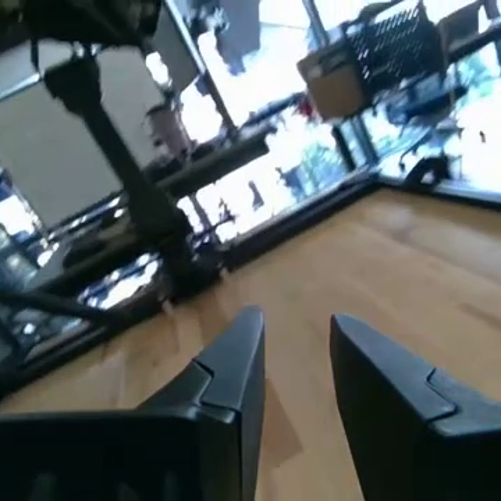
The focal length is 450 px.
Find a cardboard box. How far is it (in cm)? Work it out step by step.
Pixel: (330, 70)
Edges: (320, 49), (348, 117)
Size in pixels = √((348 − 320)² + (117 − 49)²) = 74 px
Real size ≈ 38.2 cm
Distance = focal length × real size ÷ size in pixels = 450 × 38.2 ÷ 74 = 232.3 cm
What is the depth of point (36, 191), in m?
3.219
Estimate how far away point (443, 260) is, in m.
0.483
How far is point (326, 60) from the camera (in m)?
2.366
